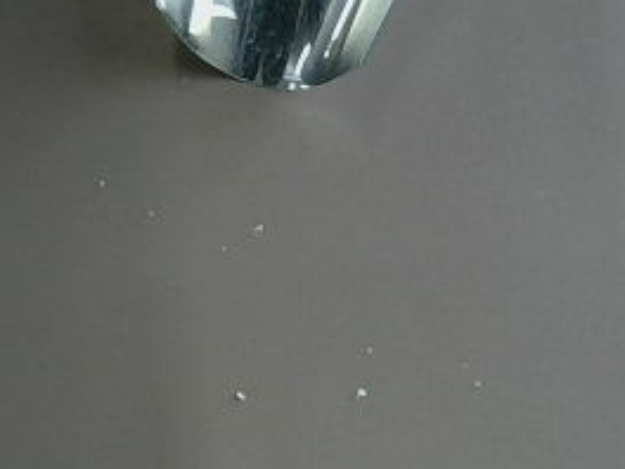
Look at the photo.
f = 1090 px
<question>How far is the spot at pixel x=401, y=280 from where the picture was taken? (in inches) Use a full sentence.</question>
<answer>From where the picture was taken, the spot at pixel x=401, y=280 is about 13.9in away.</answer>
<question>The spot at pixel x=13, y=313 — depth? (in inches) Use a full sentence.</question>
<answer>The spot at pixel x=13, y=313 appears at a camera distance of 14.1in.</answer>
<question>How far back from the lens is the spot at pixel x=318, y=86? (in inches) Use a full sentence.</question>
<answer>Seen from the camera, the spot at pixel x=318, y=86 lies at a depth of 14.0in.</answer>
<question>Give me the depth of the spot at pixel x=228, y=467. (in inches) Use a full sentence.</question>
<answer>The z-distance from the camera to the spot at pixel x=228, y=467 is 14.0in.</answer>
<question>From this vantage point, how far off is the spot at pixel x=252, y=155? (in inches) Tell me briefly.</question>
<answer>The spot at pixel x=252, y=155 is at a depth of 14.0in.</answer>
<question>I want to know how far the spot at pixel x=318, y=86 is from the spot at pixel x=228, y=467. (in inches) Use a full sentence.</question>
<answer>The real-world distance between the spot at pixel x=318, y=86 and the spot at pixel x=228, y=467 is approximately 5.0in.</answer>
